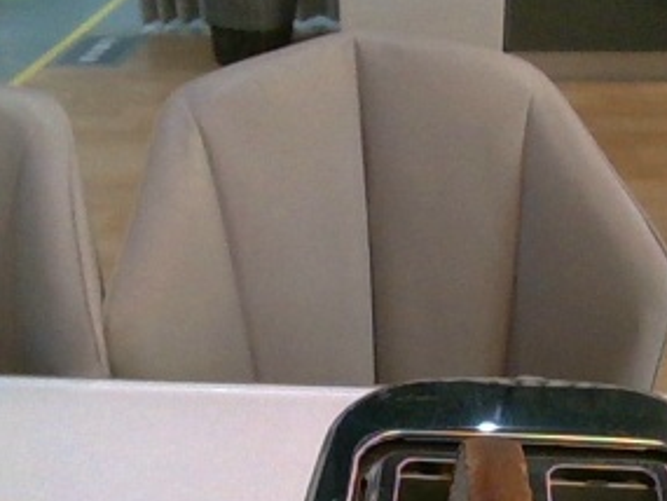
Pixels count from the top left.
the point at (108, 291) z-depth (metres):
0.781
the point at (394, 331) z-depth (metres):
0.902
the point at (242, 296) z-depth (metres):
0.858
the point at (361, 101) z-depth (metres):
0.868
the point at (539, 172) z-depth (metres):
0.846
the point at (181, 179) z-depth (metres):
0.820
